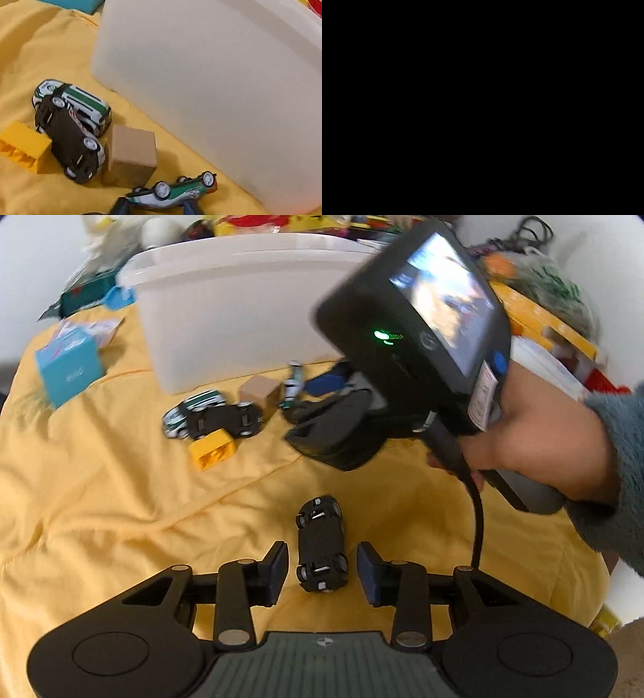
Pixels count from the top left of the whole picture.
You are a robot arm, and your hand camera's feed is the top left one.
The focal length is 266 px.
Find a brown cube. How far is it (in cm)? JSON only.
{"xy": [132, 156], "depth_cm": 15.9}
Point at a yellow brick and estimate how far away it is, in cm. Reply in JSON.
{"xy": [25, 147], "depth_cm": 14.6}
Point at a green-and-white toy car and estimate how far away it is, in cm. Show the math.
Location: (174, 192)
Edges: (170, 183), (175, 206)
Apparent span = √((175 - 170)² + (206 - 183)²) = 24 px
True span ≈ 1.4 cm
Distance = focal length · true span / apparent span = 266 · 1.4 / 24 = 15.5 cm
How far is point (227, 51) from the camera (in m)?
0.154
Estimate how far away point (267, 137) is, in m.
0.173
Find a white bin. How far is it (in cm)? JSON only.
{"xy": [231, 88], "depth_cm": 16.8}
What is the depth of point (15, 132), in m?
0.149
